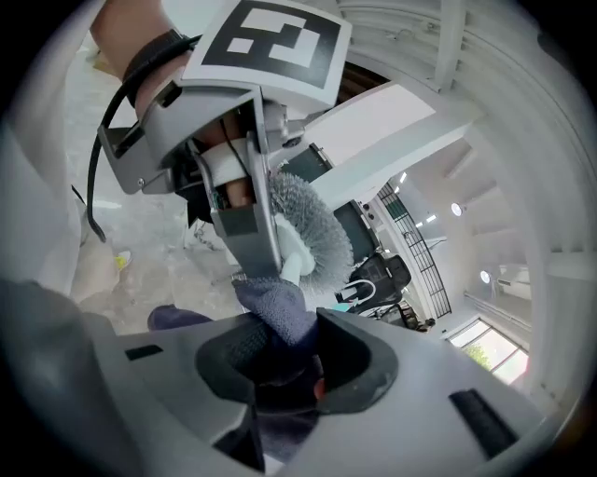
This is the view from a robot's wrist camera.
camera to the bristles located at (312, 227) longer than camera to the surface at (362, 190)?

No

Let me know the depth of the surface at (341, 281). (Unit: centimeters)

12.2cm

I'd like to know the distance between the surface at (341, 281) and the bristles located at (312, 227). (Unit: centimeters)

5.6cm

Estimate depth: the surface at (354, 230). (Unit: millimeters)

1157mm

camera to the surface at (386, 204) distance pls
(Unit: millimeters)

5149mm

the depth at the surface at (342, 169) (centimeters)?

93.5cm

